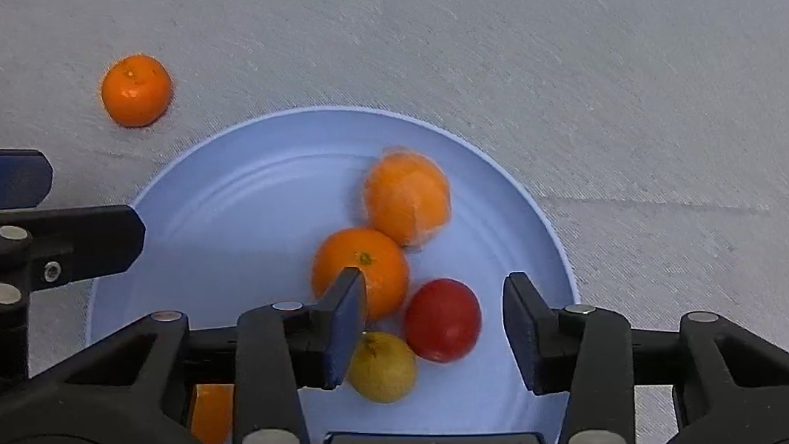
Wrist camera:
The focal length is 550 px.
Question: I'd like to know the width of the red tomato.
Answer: Just about 31 millimeters.

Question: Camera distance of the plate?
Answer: Its depth is about 242 millimeters.

